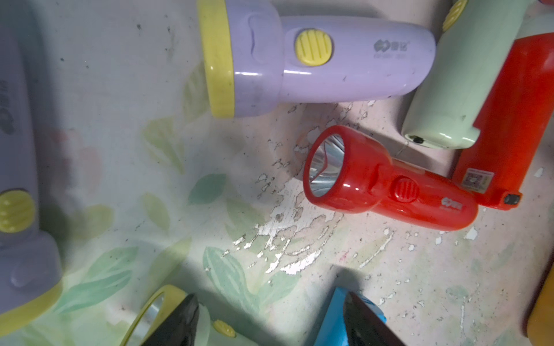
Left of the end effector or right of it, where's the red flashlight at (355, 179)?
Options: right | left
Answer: right
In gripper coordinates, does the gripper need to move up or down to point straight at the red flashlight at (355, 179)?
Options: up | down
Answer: up
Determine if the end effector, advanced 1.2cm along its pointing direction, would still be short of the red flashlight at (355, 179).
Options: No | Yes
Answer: Yes
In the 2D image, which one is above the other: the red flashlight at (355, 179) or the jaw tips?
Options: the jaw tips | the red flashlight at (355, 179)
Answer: the red flashlight at (355, 179)
